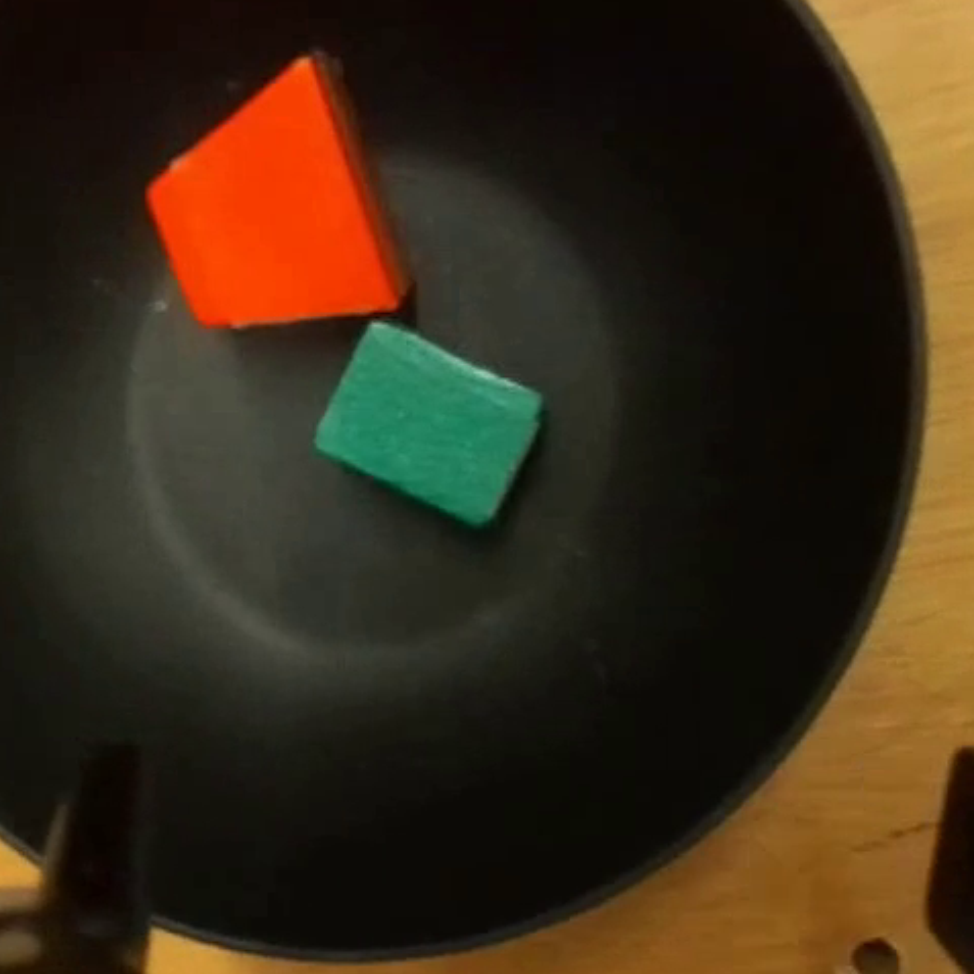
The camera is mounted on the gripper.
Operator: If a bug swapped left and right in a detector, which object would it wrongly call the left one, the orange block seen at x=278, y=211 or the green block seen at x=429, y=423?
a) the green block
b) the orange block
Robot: a) the green block
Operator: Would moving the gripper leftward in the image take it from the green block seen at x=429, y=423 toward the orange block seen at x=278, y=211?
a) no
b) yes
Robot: b) yes
